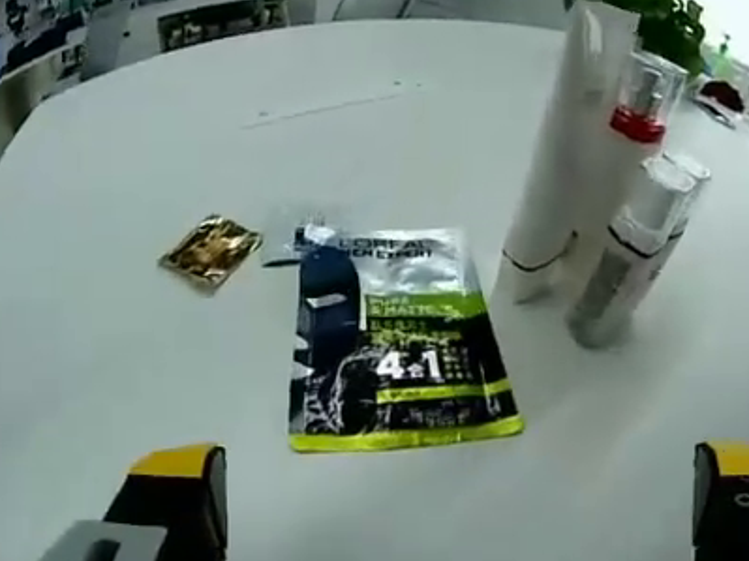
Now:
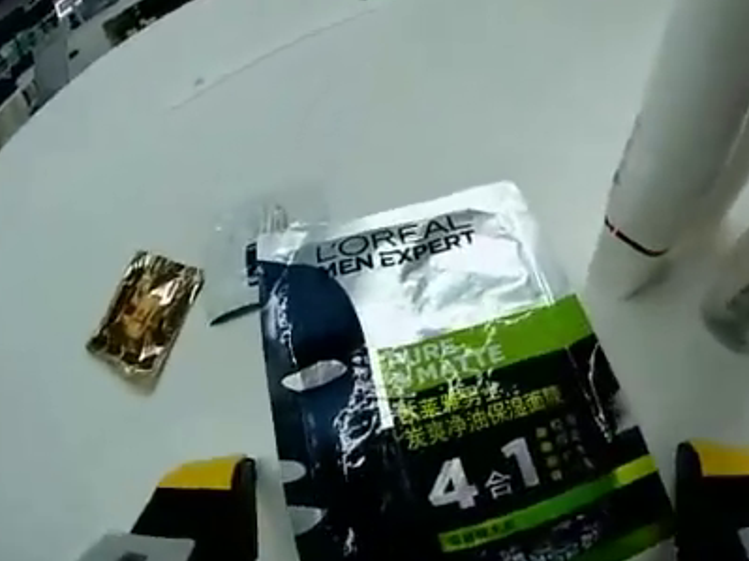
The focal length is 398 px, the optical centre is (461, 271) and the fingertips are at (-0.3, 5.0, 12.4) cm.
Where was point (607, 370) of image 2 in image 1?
[492, 333]
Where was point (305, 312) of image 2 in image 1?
[327, 269]
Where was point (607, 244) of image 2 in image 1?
[505, 266]
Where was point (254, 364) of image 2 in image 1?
[292, 290]
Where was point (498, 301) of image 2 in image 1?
[438, 286]
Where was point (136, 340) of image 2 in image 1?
[204, 263]
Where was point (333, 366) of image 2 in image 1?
[338, 297]
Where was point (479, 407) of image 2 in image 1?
[414, 331]
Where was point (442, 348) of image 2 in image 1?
[401, 300]
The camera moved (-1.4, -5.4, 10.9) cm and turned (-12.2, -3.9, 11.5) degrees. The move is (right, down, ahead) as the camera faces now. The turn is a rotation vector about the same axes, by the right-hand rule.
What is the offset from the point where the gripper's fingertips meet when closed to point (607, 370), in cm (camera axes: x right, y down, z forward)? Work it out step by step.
Same point in image 1: (492, 333)
Lens distortion: small
Without the rotation = (492, 333) rotated by (12.2, 3.9, -11.5) degrees = (522, 238)
Parallax in y = 238 - 370 = -132 px
Pixels from centre = 238 - 271 = -33 px
Depth = (focal length * move down - pixels from centre * move ahead) / parallax = (398 * (-5.4) - (-33) * 10.9) / (-132) = (-2149.2 - (-359.7)) / (-132) = -1789.5 / (-132) = 13.6 cm
Right of the camera ~ 5.4 cm
Down from the camera ~ 3.7 cm
Offset = (right, down, depth) - fingertips = (5.4, 3.7, 13.6) - (-0.3, 5.0, 12.4) = (5.7, -1.3, 1.2) cm
Is that point where the fingertips would close? no
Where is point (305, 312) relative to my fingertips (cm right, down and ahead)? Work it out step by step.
Same point in image 1: (327, 269)
Lens distortion: small
Without the rotation = (327, 269) rotated by (12.2, 3.9, -11.5) degrees = (348, 209)
Parallax in y = 209 - 312 = -103 px
Pixels from centre = 209 - 271 = -62 px
Depth = (focal length * move down - pixels from centre * move ahead) / parallax = (398 * (-5.4) - (-62) * 10.9) / (-103) = (-2149.2 - (-675.8)) / (-103) = -1473.4 / (-103) = 14.3 cm
Right of the camera ~ -6.0 cm
Down from the camera ~ 1.6 cm
Offset = (right, down, depth) - fingertips = (-6.0, 1.6, 14.3) - (-0.3, 5.0, 12.4) = (-5.7, -3.4, 1.9) cm
Is that point where the fingertips would close? no
